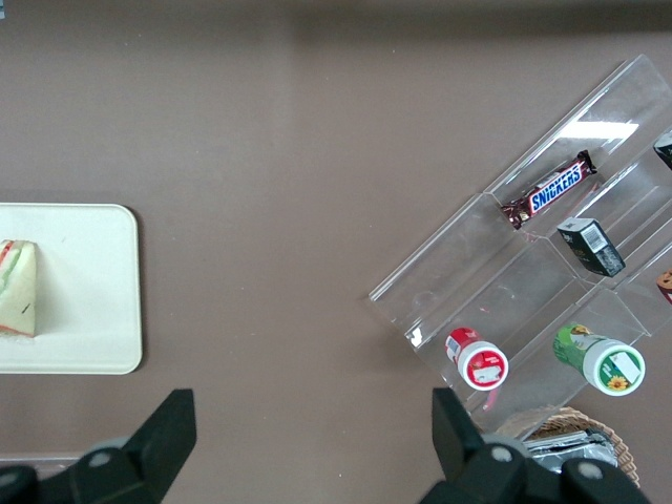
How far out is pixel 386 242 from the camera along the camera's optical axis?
61.3 centimetres

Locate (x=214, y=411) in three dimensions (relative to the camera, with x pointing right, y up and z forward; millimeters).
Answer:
(-195, -248, 638)

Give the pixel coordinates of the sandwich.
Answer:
[16,290]

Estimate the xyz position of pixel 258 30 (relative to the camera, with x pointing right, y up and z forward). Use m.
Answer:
(-0.116, 0.304, 0.583)

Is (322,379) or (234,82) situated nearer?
(234,82)

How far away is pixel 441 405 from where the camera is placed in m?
0.126

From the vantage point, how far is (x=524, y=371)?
0.596 meters

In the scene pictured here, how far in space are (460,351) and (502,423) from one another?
192 mm

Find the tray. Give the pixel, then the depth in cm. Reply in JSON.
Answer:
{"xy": [85, 294], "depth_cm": 62.0}

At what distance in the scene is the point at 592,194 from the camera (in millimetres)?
566

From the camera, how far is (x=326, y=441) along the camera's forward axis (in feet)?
2.106

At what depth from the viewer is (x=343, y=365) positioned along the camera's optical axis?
0.628 meters

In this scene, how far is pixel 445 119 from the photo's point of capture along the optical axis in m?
0.598

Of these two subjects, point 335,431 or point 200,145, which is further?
point 335,431

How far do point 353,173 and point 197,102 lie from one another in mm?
242

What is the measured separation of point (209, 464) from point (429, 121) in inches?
24.26

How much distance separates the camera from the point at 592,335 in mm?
454

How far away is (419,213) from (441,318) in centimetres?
15.8
